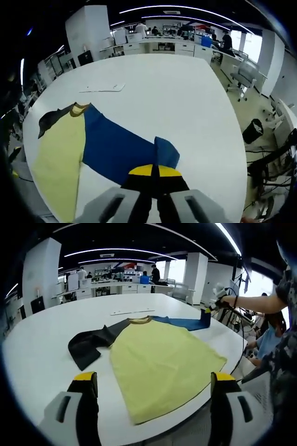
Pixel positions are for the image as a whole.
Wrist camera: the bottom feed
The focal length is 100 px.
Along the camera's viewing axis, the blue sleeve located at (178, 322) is fifty-two centimetres out.
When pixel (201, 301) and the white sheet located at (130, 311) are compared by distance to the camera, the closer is the white sheet located at (130, 311).
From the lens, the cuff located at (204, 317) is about fifty-one centimetres away.
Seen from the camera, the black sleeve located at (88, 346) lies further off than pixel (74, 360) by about five centimetres.
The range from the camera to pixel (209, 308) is forty-five centimetres.
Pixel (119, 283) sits two hundred fifty-one centimetres from the camera.
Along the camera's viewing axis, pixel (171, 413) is fifteen centimetres out.
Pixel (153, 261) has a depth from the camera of five hundred ninety-six centimetres.
